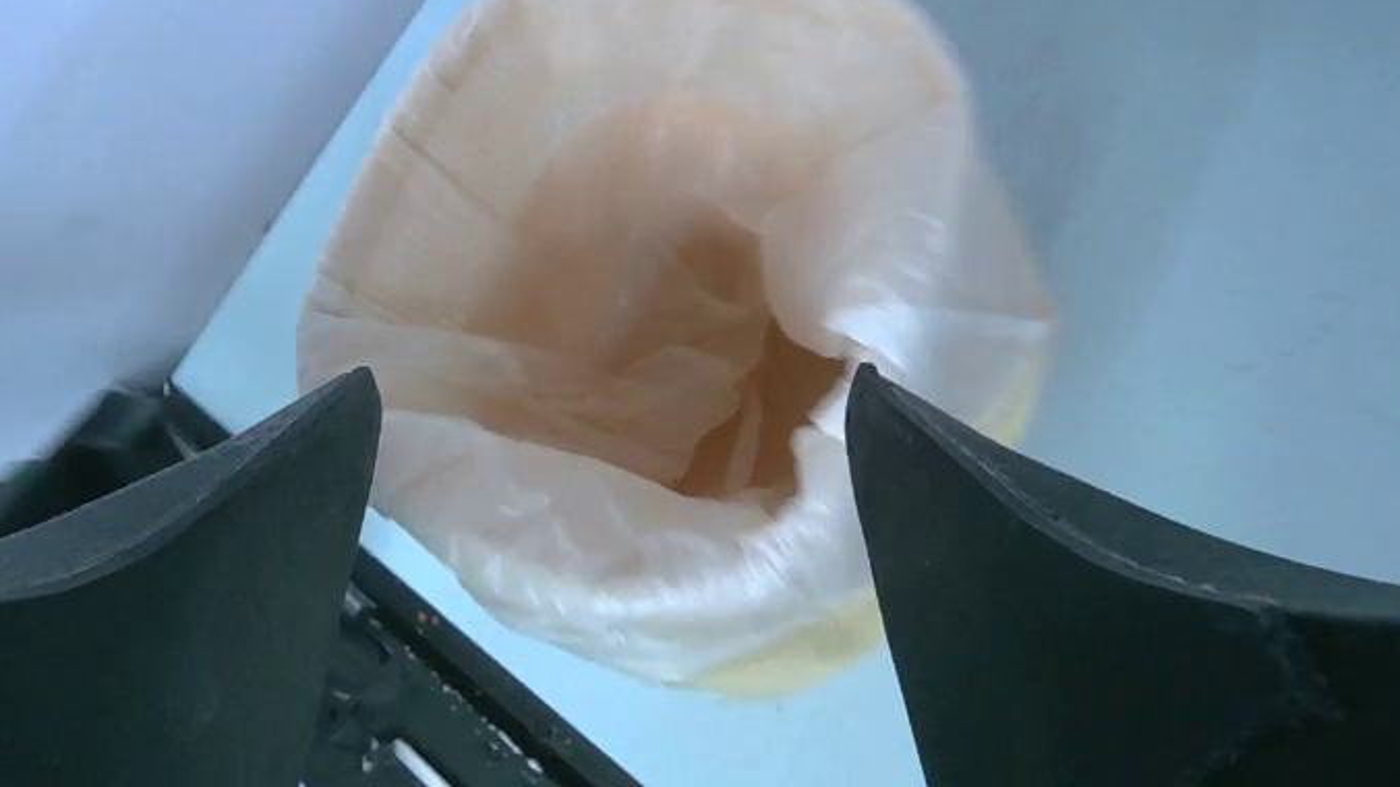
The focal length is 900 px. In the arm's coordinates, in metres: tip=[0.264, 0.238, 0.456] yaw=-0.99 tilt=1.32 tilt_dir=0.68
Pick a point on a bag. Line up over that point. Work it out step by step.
Bag: pixel (674, 216)
Going straight down, the gripper lands at: (792, 520)
Error right in the picture ≈ -0.088 m
Error up in the picture ≈ 0.206 m
Picture right, in the arm's axes = (cos(yaw), sin(yaw)) = (cos(-0.99), sin(-0.99)) = (0.549, -0.836)
Picture up, in the arm's axes = (-sin(yaw), cos(yaw)) = (0.836, 0.549)
Move = error right × picture right + error up × picture up = -0.088 × (0.549, -0.836) + 0.206 × (0.836, 0.549) = (0.124, 0.187) m
Goal = tip + move = (0.264, 0.238) + (0.124, 0.187) = (0.388, 0.425) m
Length of the move = √(0.124² + 0.187²) = 0.224 m
Lined up to begin with (within 0.02 m)? 0.224 ≥ 0.02, so no
